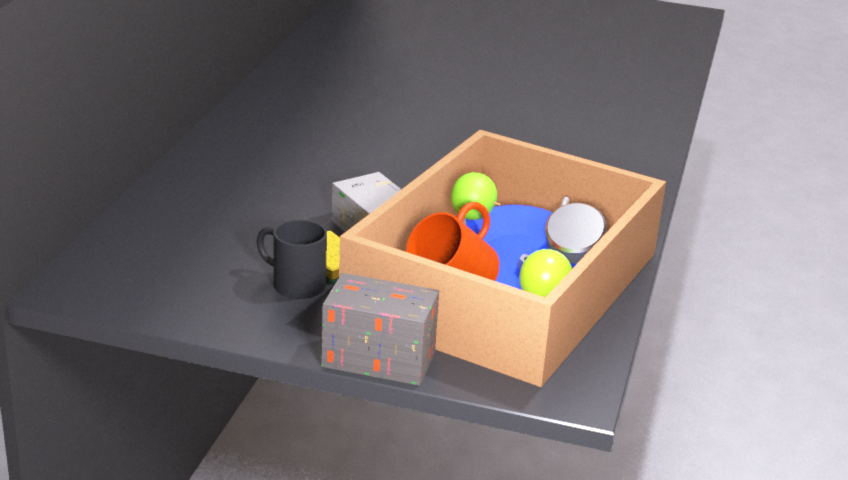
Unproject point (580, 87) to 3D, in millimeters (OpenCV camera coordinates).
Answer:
(293, -285, 2543)

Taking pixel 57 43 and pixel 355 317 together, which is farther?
pixel 57 43

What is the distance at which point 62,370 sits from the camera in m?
1.992

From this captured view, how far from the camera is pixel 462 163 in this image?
201.3cm

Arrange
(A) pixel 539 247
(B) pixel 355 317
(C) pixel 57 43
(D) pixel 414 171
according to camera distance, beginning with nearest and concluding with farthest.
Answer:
(B) pixel 355 317
(C) pixel 57 43
(A) pixel 539 247
(D) pixel 414 171

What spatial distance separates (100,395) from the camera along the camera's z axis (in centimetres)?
213.5

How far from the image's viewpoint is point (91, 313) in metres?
1.791

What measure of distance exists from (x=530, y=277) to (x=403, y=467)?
97.1 cm

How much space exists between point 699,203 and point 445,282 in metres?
2.128

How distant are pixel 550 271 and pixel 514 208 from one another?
0.201 m

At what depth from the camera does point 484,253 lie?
5.888 feet

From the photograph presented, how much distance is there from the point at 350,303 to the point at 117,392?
685 mm

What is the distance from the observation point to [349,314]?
5.457 ft

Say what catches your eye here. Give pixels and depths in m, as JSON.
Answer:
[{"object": "mug", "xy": [297, 257], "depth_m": 1.817}, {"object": "box", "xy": [379, 328], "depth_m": 1.662}]

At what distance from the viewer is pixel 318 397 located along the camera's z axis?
2842mm

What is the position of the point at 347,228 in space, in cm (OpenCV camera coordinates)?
(-11.3, -1.7, 200.5)

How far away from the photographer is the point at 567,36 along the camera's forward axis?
9.093 feet

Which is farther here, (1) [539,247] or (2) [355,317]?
(1) [539,247]
